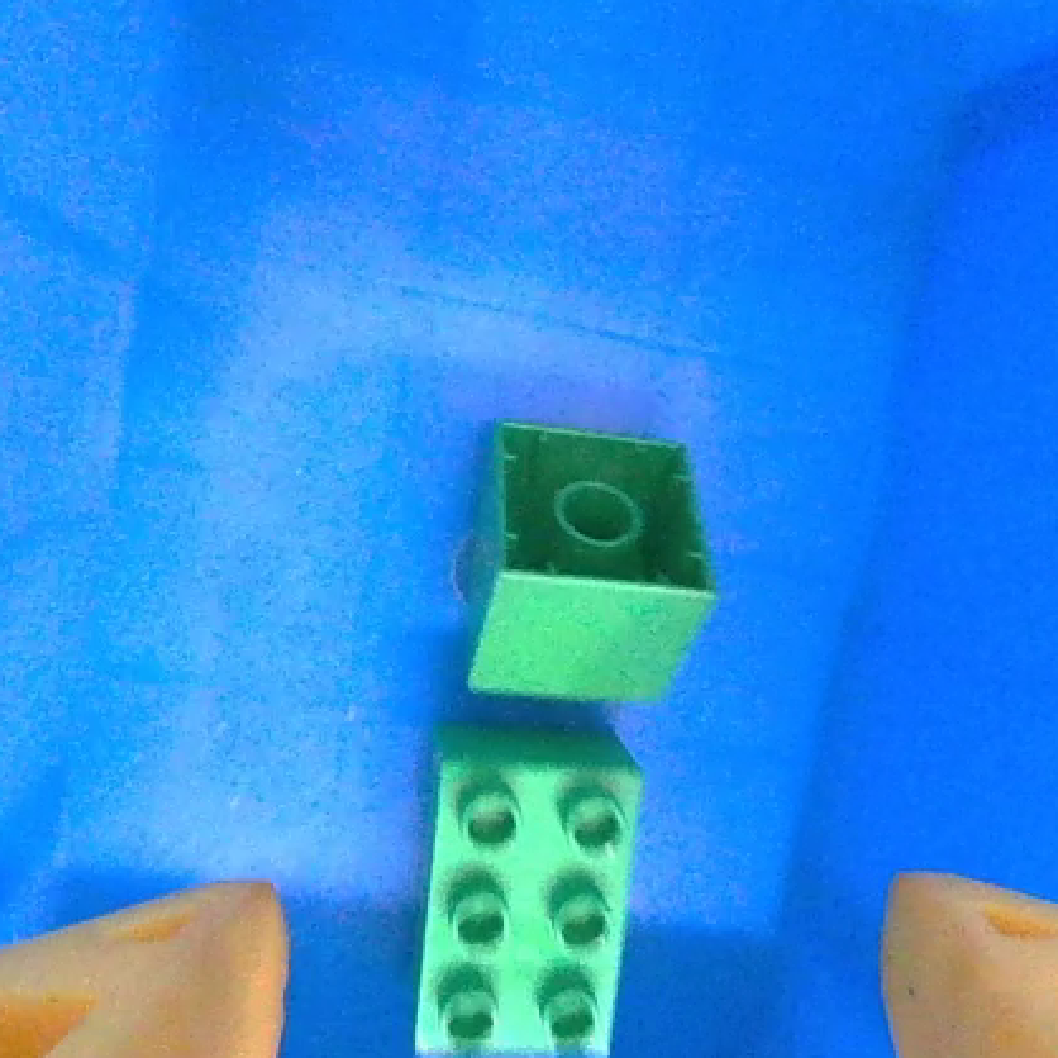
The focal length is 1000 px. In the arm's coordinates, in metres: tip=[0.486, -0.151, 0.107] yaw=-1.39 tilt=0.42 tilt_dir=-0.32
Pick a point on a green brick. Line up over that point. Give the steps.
Green brick: pixel (535, 806)
Going straight down, the gripper lands at: (499, 762)
Gap right in the image ~ 0.006 m
Gap up in the image ~ -0.008 m
Image right, in the arm's axes = (cos(yaw), sin(yaw)) = (cos(-1.39), sin(-1.39)) = (0.180, -0.984)
Image up, in the arm's axes = (-sin(yaw), cos(yaw)) = (0.984, 0.180)
Move = gap right * image right + gap up * image up = 0.006 * (0.180, -0.984) + (-0.008) * (0.984, 0.180) = (-0.007, -0.007) m
New position = tip + move = (0.486, -0.151) + (-0.007, -0.007) = (0.479, -0.158) m
Length of the move = sqrt((-0.007)**2 + (-0.007)**2) = 0.010 m
Lined up before the move (within 0.02 m)? 0.010 < 0.02, so yes
